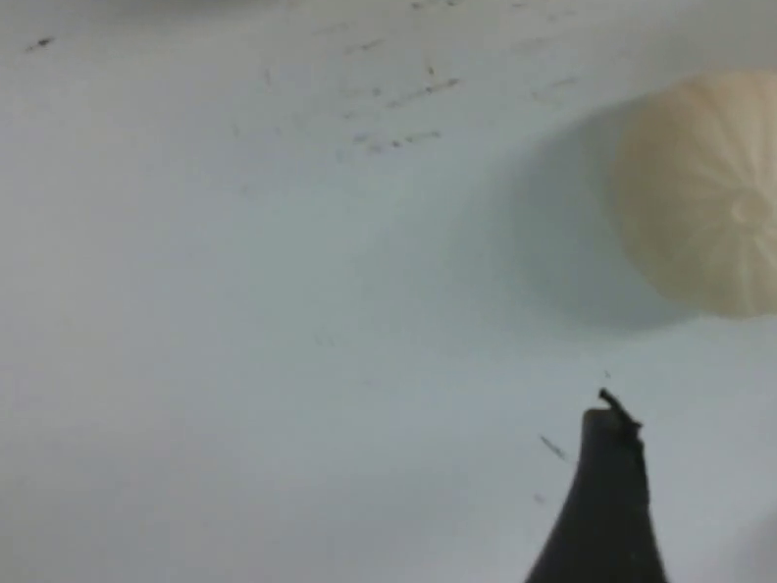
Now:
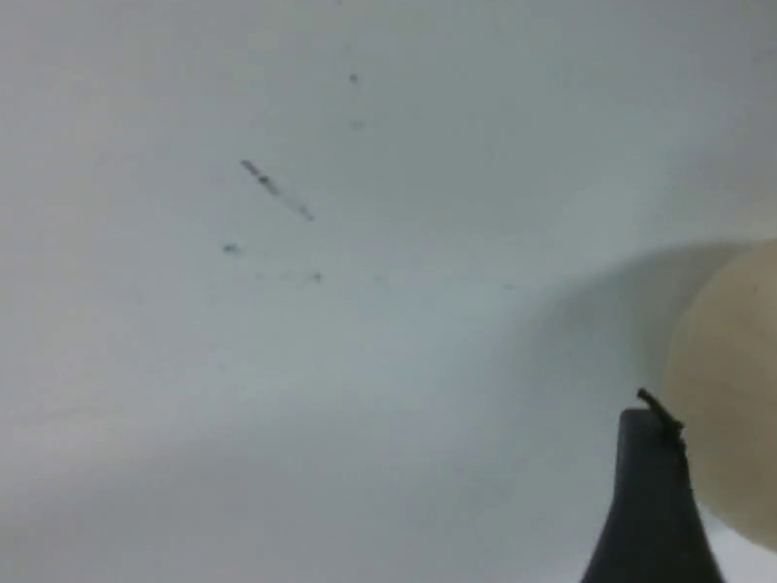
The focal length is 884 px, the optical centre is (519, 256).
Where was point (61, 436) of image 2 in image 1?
out of view
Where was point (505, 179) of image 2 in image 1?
[703, 424]
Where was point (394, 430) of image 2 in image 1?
out of view
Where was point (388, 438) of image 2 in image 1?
out of view
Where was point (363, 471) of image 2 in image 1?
out of view
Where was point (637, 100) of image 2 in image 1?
out of view
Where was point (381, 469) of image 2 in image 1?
out of view
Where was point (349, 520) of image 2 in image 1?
out of view
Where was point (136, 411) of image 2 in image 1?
out of view
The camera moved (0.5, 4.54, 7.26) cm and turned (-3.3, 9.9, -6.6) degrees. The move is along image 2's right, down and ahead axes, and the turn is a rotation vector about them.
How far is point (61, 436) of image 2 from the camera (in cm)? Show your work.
Same point in image 1: out of view, so can't triangulate
Depth by eye ≈ 15.6 cm
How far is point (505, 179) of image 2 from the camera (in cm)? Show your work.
Same point in image 1: (703, 424)
Lens distortion: small
Without the rotation = (703, 424) rotated by (3.3, -9.9, 6.6) degrees = (530, 380)
Disparity in y = 380 − 179 = 201 px
Pixels from centre = 380 − 256 = 124 px
Depth = (focal length × move down − pixels from centre × move ahead) ÷ disparity = (884 × 4.54 − 124 × 7.26) ÷ 201 = (4013.36 − 900.24) ÷ 201 = 3113.12 ÷ 201 = 15.5 cm
